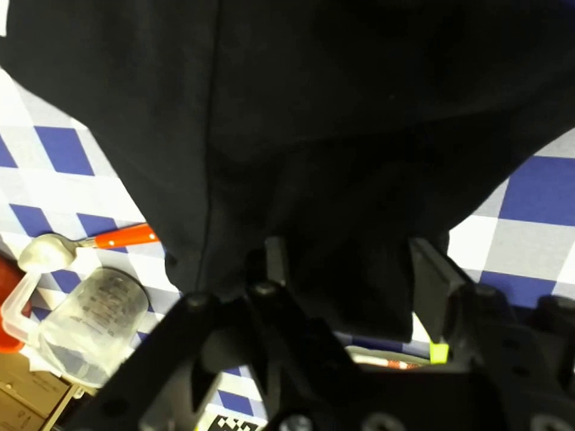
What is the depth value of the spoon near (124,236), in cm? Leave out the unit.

36.6

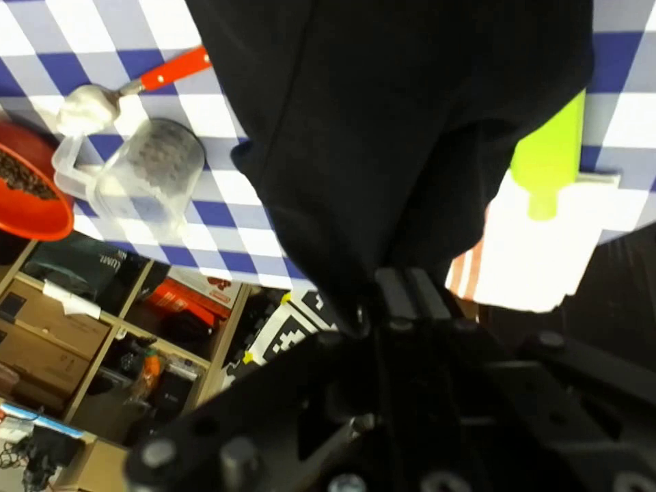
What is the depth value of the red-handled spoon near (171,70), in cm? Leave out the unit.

38.7

